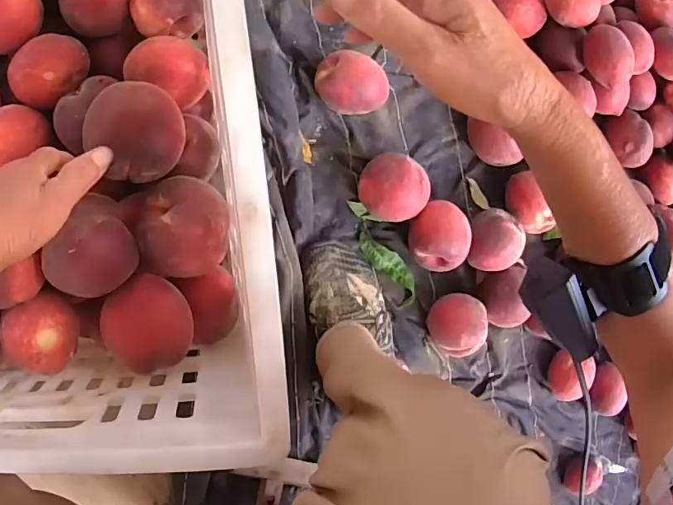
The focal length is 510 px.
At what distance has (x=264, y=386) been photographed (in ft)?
0.921

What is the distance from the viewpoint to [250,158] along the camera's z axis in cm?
26.4

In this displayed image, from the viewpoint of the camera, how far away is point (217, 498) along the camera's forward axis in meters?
0.583

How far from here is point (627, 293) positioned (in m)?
0.257

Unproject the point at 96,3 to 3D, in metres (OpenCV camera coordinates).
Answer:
(-0.198, -0.230, 0.375)

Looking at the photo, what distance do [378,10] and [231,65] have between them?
0.089 metres

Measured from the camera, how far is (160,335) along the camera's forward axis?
14.61 inches

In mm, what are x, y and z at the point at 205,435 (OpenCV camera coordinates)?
(-77, 113, 289)

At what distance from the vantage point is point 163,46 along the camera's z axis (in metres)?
0.387

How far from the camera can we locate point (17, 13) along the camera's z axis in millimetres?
358

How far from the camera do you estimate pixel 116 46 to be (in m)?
0.424

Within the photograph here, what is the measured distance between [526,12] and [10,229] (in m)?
0.619

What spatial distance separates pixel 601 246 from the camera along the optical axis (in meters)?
0.255

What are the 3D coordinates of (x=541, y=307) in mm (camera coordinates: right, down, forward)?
(121, 29, 277)
